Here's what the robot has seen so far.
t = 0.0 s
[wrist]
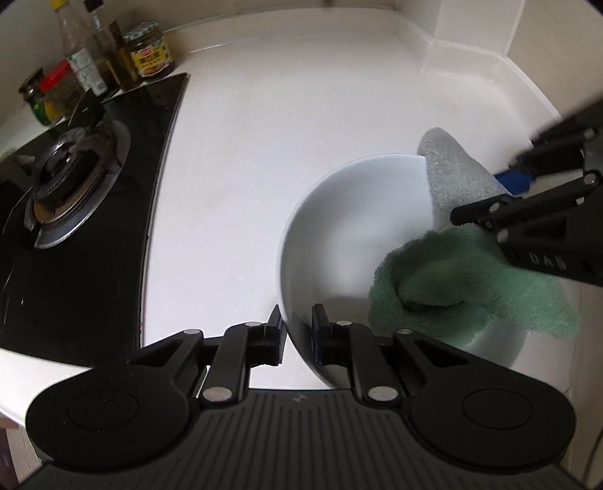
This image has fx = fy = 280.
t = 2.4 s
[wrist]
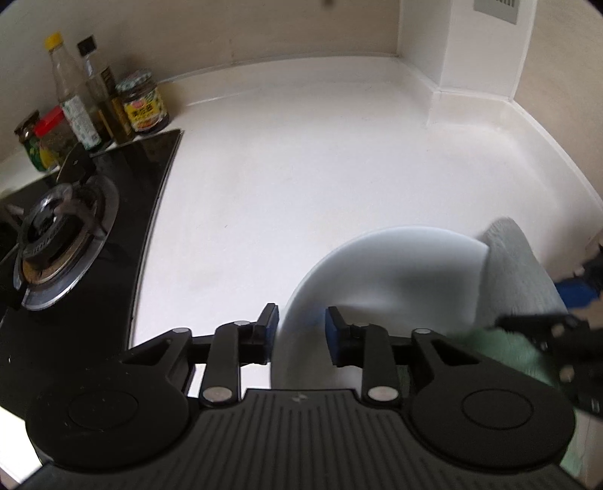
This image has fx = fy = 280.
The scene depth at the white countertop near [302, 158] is 12.4 inches.
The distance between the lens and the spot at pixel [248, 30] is 13.5 inches.
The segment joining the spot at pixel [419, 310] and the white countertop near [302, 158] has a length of 8.6 inches.
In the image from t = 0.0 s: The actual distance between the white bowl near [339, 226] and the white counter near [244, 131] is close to 7.2 inches.
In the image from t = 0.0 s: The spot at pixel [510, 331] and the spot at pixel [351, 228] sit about 5.0 inches from each other.
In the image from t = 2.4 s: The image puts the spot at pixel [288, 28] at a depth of 13.7 inches.
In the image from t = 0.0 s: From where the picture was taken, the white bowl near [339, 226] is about 7.2 inches away.
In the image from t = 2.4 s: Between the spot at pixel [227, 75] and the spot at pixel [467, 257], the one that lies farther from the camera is the spot at pixel [227, 75].
